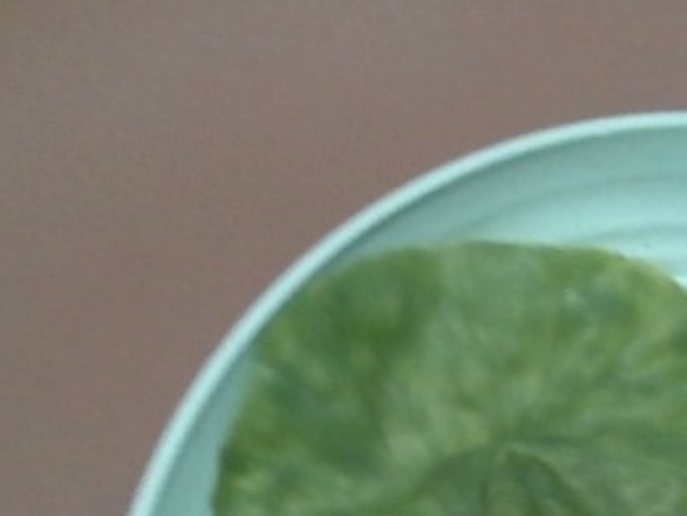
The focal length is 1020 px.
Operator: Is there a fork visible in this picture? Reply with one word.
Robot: No
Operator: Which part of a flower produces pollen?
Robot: The anther, on the stamen
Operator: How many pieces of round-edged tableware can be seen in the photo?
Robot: There is one.
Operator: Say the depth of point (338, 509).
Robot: Looks like 17.6cm.
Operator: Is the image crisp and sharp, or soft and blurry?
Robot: Soft and blurry
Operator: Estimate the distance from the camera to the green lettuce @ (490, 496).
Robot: Roughly 16.5cm from the viewpoint.
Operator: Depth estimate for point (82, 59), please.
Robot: Maybe 26.7cm.
